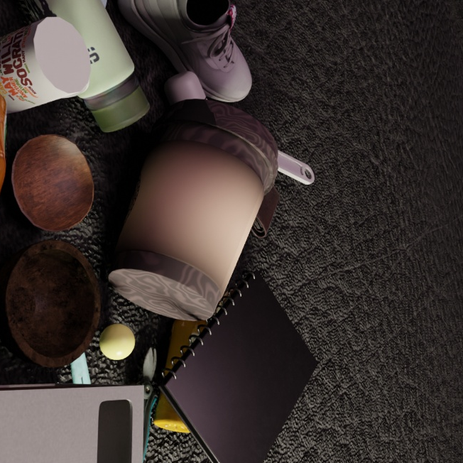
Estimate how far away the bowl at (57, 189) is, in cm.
69.2
